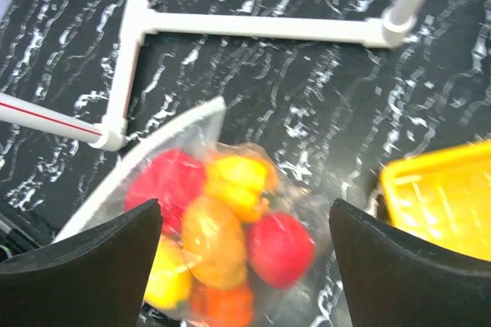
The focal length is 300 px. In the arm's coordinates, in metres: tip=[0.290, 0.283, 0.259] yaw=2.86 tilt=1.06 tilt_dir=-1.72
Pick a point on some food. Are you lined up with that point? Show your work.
Food: pixel (281, 244)
Going straight down, the gripper lands at: (278, 209)
Gap right in the picture ≈ 0.004 m
Gap up in the picture ≈ -0.036 m
Picture right, in the arm's axes = (cos(yaw), sin(yaw)) = (cos(2.86), sin(2.86)) = (-0.961, 0.278)
Picture up, in the arm's axes = (-sin(yaw), cos(yaw)) = (-0.278, -0.961)
Move = gap right * picture right + gap up * picture up = 0.004 * (-0.961, 0.278) + (-0.036) * (-0.278, -0.961) = (0.006, 0.036) m
Target = tip + move = (0.290, 0.283) + (0.006, 0.036) = (0.296, 0.319) m
Distance to move = sqrt(0.006^2 + 0.036^2) = 0.036 m
Lined up (within 0.02 m)? 0.036 >= 0.02, so no
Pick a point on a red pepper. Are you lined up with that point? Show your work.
Red pepper: pixel (170, 181)
Going straight down, the gripper lands at: (278, 209)
Gap right in the picture ≈ -0.104 m
Gap up in the picture ≈ 0.027 m
Picture right, in the arm's axes = (cos(yaw), sin(yaw)) = (cos(2.86), sin(2.86)) = (-0.961, 0.278)
Picture up, in the arm's axes = (-sin(yaw), cos(yaw)) = (-0.278, -0.961)
Move = gap right * picture right + gap up * picture up = -0.104 * (-0.961, 0.278) + 0.027 * (-0.278, -0.961) = (0.092, -0.055) m
Target = tip + move = (0.290, 0.283) + (0.092, -0.055) = (0.382, 0.228) m
Distance to move = sqrt(0.092^2 + (-0.055)^2) = 0.107 m
Lined up (within 0.02 m)? 0.107 >= 0.02, so no
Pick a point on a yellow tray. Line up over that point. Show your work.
Yellow tray: pixel (461, 190)
Going straight down, the gripper lands at: (278, 209)
Gap right in the picture ≈ 0.206 m
Gap up in the picture ≈ 0.019 m
Picture right, in the arm's axes = (cos(yaw), sin(yaw)) = (cos(2.86), sin(2.86)) = (-0.961, 0.278)
Picture up, in the arm's axes = (-sin(yaw), cos(yaw)) = (-0.278, -0.961)
Move = gap right * picture right + gap up * picture up = 0.206 * (-0.961, 0.278) + 0.019 * (-0.278, -0.961) = (-0.203, 0.039) m
Target = tip + move = (0.290, 0.283) + (-0.203, 0.039) = (0.087, 0.322) m
Distance to move = sqrt((-0.203)^2 + 0.039^2) = 0.207 m
Already lined up (within 0.02 m)? 0.207 >= 0.02, so no
